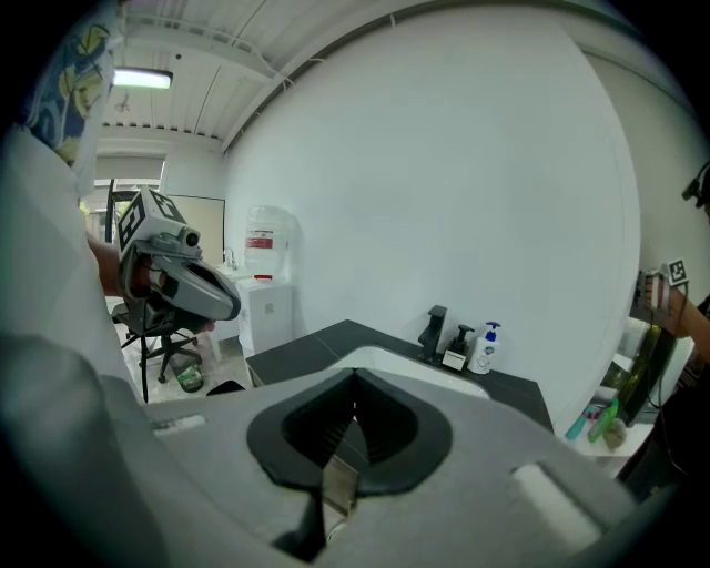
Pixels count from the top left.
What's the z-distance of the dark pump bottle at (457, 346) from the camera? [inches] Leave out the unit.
18.0
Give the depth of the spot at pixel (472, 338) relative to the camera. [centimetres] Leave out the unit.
49.6
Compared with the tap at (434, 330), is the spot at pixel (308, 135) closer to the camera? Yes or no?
no
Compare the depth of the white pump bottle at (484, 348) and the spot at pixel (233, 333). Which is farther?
spot at pixel (233, 333)
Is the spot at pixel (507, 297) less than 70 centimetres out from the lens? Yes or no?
yes
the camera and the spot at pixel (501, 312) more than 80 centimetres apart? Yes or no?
no
